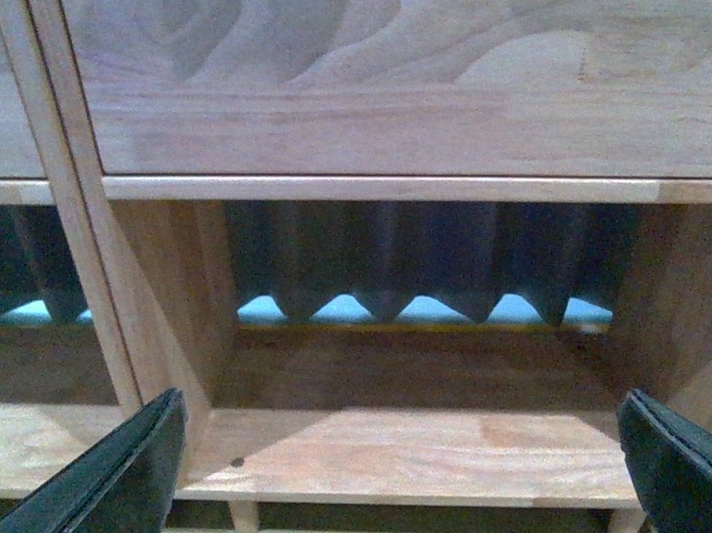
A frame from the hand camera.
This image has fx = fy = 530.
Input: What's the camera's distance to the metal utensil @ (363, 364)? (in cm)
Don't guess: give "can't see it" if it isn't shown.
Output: can't see it
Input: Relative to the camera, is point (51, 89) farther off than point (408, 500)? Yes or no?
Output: no
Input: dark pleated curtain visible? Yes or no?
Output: yes
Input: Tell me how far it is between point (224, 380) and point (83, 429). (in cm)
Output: about 18.6 centimetres
